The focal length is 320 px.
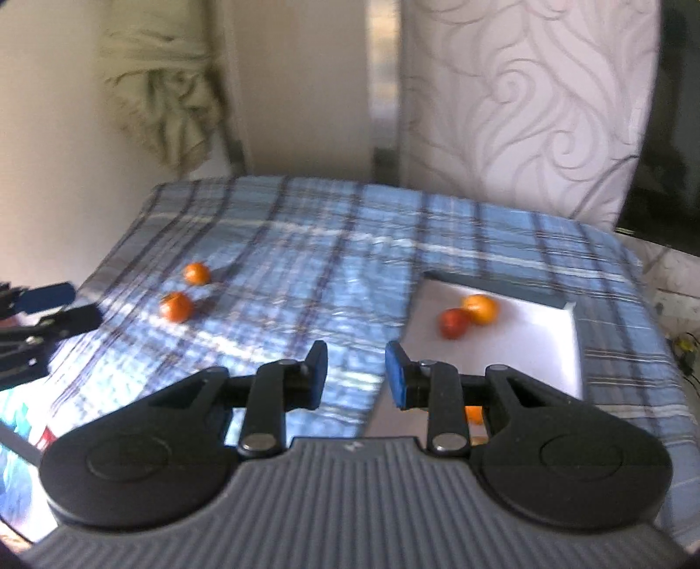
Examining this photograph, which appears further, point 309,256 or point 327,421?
point 309,256

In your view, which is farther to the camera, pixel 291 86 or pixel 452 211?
pixel 291 86

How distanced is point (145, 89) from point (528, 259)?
0.710 m

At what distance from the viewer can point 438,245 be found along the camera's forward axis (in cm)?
43.6

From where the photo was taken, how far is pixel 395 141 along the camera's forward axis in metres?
0.555

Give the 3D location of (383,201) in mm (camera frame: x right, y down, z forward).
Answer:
(44, -105, 501)

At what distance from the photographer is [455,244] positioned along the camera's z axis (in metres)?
0.437

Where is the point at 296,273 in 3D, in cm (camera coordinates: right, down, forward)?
(-7.2, 0.6, 39.9)

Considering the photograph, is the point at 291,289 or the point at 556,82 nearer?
the point at 291,289

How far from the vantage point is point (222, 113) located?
1.948ft

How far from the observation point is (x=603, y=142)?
464 millimetres

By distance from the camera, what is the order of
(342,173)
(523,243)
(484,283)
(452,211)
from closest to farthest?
1. (484,283)
2. (523,243)
3. (452,211)
4. (342,173)

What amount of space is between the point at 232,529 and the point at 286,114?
0.658m

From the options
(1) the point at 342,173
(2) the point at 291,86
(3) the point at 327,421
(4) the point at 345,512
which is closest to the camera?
(4) the point at 345,512

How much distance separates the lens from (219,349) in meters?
0.311

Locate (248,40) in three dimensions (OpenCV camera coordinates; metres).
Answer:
(-0.207, -0.444, 0.492)

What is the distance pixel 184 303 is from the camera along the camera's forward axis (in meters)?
0.334

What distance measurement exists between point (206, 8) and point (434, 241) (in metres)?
0.637

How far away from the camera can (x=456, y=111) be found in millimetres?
539

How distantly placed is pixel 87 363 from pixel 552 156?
32.37 inches

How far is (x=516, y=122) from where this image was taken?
51.2 cm

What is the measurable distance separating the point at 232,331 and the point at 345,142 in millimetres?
420
